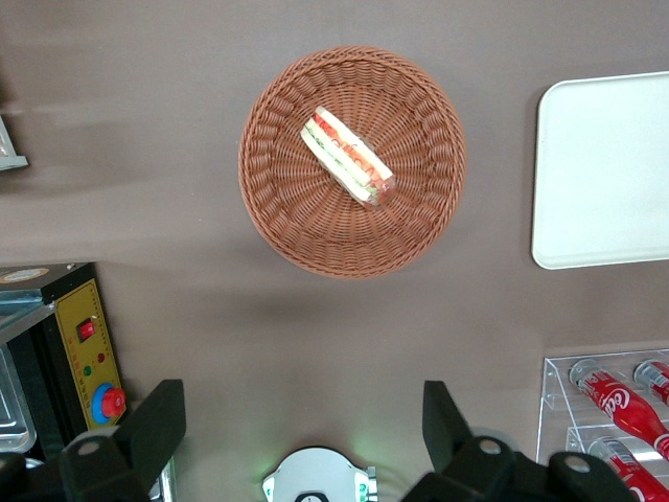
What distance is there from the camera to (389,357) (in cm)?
66.1

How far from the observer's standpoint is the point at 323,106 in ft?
1.744

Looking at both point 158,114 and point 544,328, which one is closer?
point 158,114

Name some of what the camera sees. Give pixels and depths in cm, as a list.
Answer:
- cream tray [606, 168]: 57.6 cm
- round reddish-brown wicker basket [283, 209]: 57.5 cm
- sandwich [347, 157]: 47.6 cm

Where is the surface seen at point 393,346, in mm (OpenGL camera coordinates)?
(91, -146, -655)

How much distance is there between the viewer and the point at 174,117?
0.552 m

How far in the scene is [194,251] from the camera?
60.7 cm

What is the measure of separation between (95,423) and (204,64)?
1.724ft

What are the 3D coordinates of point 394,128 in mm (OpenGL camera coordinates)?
(77, 172, -543)

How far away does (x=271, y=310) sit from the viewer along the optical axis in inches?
25.00

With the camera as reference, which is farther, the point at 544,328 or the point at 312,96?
the point at 544,328

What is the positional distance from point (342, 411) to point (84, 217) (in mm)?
508

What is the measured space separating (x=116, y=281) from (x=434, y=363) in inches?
20.43

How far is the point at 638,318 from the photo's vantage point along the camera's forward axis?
25.42 inches

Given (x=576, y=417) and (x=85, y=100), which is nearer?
(x=85, y=100)

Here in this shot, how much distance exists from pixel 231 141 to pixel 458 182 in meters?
0.313

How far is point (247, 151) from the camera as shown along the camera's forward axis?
510mm

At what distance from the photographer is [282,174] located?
0.562 meters
